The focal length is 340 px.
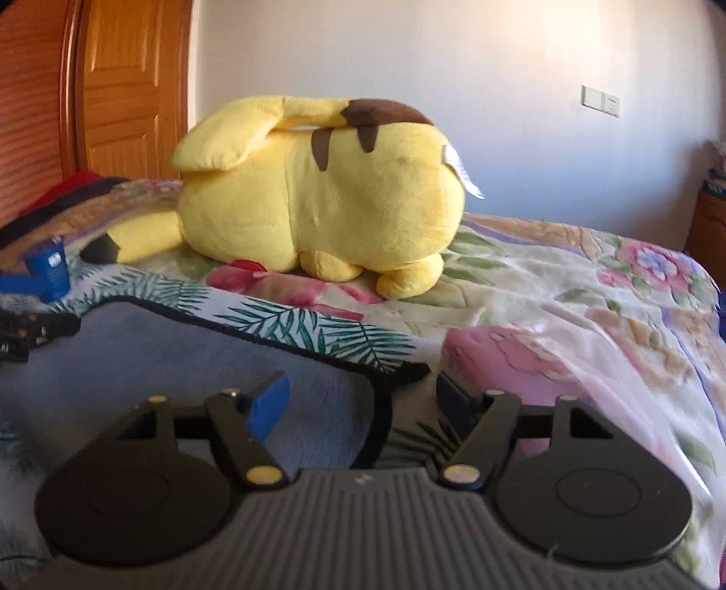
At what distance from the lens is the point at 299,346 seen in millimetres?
258

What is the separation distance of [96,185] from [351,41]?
3.609ft

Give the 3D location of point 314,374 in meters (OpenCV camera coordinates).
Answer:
(-0.034, 0.051, 0.222)

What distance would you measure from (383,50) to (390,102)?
1.06 m

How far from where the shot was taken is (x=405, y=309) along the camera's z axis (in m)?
0.36

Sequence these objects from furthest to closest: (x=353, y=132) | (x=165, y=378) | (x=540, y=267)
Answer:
1. (x=540, y=267)
2. (x=353, y=132)
3. (x=165, y=378)

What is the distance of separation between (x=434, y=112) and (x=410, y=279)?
1.08m

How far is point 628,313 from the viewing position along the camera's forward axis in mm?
352

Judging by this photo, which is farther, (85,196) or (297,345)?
(85,196)

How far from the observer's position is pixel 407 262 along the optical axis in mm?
364

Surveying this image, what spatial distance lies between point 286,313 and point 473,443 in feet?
0.81

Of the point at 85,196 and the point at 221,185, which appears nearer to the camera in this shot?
the point at 221,185

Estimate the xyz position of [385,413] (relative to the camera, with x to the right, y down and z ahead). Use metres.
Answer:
(0.012, 0.069, 0.195)

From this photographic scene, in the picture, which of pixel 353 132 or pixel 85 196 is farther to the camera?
pixel 85 196

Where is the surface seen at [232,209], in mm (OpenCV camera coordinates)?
(-157, -105, 366)

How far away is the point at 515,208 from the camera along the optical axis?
1.24 m

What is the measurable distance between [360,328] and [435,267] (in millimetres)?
146

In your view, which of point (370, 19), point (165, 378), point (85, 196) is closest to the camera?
point (165, 378)

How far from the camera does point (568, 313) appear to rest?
1.134 feet

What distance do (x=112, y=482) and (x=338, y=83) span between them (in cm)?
148.8

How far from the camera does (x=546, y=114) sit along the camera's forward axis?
1012mm

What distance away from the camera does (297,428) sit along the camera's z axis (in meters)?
0.18

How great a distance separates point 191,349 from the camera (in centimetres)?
23.0
